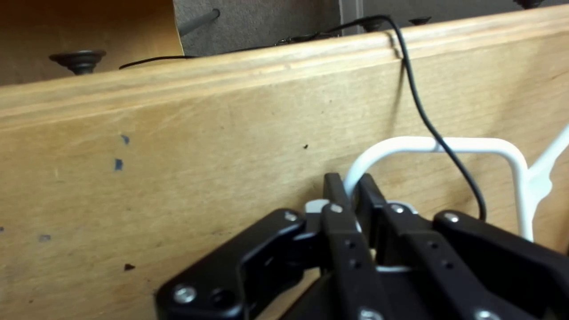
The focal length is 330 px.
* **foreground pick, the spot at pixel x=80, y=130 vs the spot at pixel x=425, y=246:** the spot at pixel x=425, y=246
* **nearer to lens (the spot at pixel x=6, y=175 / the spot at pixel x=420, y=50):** the spot at pixel x=6, y=175
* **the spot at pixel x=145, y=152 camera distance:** 14.2 centimetres
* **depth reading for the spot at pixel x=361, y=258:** 9.1 centimetres
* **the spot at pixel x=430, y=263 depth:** 8.9 centimetres
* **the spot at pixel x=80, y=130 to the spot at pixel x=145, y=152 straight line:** 2.5 centimetres
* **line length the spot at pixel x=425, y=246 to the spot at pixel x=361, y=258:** 2.1 centimetres
